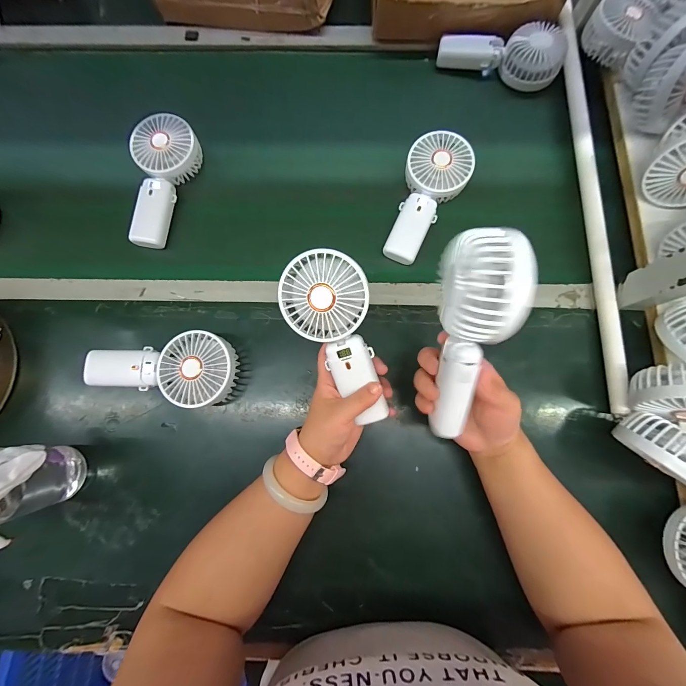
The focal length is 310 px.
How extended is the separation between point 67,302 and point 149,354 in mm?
140

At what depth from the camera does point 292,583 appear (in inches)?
14.21

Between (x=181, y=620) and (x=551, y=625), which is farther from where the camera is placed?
(x=551, y=625)

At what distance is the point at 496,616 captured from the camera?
1.158ft

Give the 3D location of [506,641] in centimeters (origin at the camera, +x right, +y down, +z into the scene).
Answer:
(18.0, 32.9, 34.7)

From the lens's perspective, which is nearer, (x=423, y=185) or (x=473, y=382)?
(x=473, y=382)

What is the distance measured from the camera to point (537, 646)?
345mm

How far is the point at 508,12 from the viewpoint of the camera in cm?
45.4

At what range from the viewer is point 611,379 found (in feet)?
1.239

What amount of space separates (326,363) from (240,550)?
0.655 ft

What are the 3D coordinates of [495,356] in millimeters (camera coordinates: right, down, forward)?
(197, 18, 406)

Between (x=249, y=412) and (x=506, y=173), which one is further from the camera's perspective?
(x=506, y=173)

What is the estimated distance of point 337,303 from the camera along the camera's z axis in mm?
302

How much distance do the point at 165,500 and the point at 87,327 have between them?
0.242m

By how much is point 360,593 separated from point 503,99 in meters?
0.712

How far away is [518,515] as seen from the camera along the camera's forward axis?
31.3 centimetres

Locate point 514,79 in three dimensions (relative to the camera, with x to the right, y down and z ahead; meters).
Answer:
(0.260, -0.400, 0.477)

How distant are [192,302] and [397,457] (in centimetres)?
33.2

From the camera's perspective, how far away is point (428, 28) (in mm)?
478

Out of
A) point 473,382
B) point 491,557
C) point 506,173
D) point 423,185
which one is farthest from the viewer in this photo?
point 506,173

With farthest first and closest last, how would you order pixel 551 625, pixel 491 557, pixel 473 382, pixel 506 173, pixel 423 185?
pixel 506 173 → pixel 423 185 → pixel 491 557 → pixel 551 625 → pixel 473 382

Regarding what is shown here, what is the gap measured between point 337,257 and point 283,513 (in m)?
0.262

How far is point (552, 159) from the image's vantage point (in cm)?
46.2
